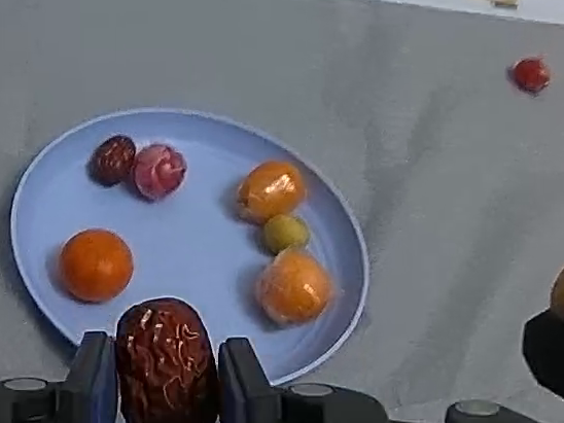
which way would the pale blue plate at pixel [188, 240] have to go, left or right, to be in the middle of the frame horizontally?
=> right
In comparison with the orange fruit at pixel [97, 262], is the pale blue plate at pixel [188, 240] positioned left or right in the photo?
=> right
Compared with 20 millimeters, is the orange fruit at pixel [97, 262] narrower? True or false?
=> false
